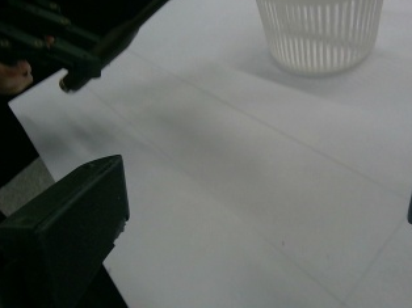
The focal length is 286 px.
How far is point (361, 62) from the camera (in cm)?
32.0
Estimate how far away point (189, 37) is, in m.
0.462
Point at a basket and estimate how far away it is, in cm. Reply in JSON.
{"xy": [320, 29], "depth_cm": 27.6}
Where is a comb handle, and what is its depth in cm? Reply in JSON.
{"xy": [117, 38], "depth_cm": 24.5}
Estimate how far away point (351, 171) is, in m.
0.241
